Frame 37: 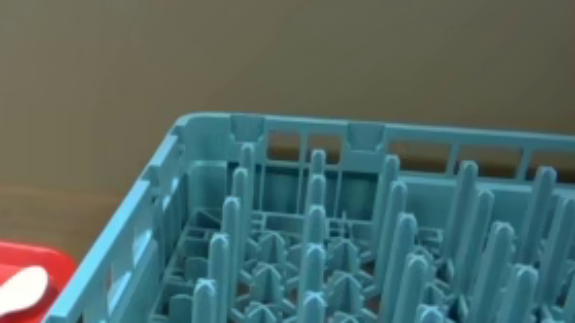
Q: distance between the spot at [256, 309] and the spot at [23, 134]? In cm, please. Roughly 33.5 centimeters.
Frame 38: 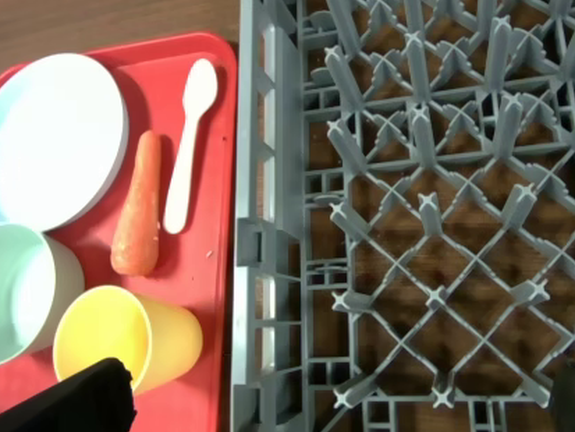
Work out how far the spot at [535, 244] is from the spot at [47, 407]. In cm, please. Roughly 29.9 centimeters.
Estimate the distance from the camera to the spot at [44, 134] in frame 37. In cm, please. Roughly 61.8 centimeters.
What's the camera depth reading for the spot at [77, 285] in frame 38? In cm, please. Roughly 40.5 centimeters.
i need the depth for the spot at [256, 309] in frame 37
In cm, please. Roughly 41.2 centimeters.
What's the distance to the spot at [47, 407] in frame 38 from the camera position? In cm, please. Roughly 7.4 centimeters.
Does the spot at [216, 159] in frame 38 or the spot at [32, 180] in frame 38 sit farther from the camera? The spot at [32, 180] in frame 38.
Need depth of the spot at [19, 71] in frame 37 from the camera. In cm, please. Roughly 59.8 centimeters.
